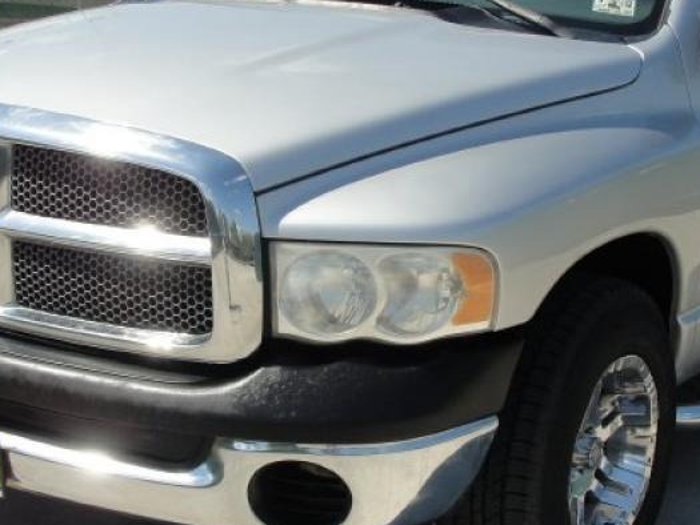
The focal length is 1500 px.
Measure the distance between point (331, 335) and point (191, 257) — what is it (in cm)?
33

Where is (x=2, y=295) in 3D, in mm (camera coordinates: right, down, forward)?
(-772, 73, 3344)

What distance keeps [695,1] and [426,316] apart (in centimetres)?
151

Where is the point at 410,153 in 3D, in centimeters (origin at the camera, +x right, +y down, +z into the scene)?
(13, -23, 323)

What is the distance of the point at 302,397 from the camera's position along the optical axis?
301 centimetres

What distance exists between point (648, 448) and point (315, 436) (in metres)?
1.17

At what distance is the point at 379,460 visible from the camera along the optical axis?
10.0 ft

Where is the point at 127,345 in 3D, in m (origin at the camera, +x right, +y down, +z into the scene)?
(-0.47, 0.18, 3.18)

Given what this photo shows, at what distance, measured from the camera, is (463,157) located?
3272 mm

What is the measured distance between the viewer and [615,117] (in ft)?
12.0

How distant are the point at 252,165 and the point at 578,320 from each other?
0.86 meters

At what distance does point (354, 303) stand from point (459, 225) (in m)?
0.27

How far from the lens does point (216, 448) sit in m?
3.11

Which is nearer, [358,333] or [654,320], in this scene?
[358,333]

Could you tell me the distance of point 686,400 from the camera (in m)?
4.27

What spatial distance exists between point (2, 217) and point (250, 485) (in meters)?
0.81

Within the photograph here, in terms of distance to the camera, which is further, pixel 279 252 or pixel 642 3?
pixel 642 3

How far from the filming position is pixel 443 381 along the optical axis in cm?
307

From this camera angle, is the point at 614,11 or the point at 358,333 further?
the point at 614,11

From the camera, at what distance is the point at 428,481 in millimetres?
3123

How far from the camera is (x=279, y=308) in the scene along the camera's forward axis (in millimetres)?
3056
